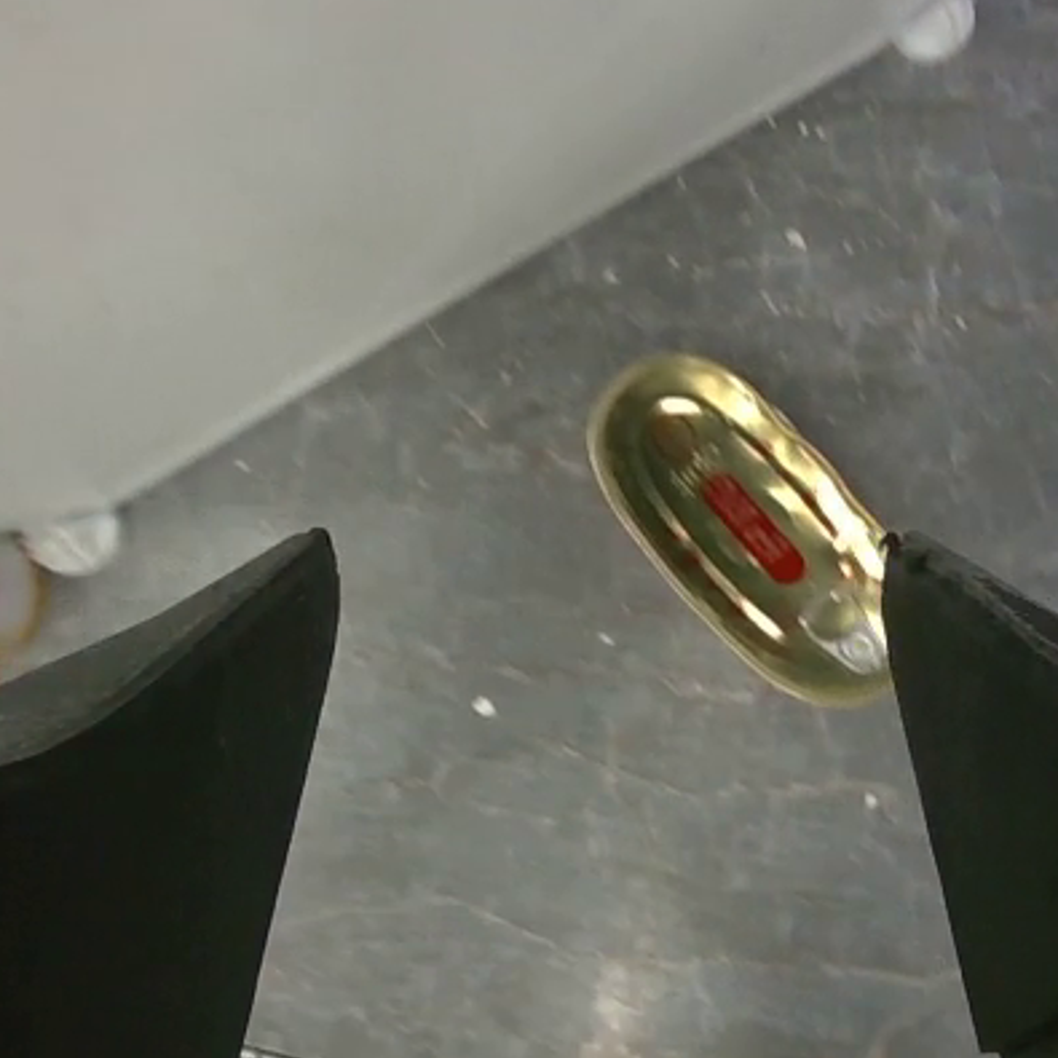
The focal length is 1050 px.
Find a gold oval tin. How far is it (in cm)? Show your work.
Pixel: (745, 518)
Edge pixels: (683, 598), (827, 465)
Span in the image = √((827 - 683)² + (598 - 465)²) = 196 px
Real span ≈ 7.1 cm
Distance from the camera = focal length × real span / span in the image = 1050 × 7.1 / 196 = 38.0 cm
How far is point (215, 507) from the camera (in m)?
0.416
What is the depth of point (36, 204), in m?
0.192
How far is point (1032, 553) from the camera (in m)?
0.422
